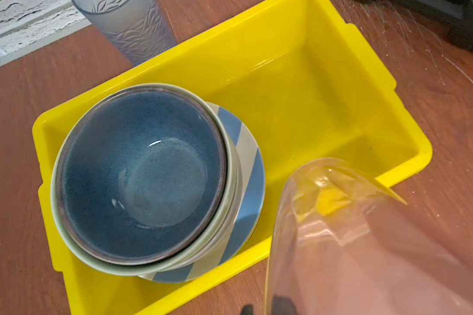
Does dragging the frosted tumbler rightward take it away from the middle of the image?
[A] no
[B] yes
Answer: [A] no
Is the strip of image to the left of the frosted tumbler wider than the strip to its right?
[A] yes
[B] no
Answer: [B] no
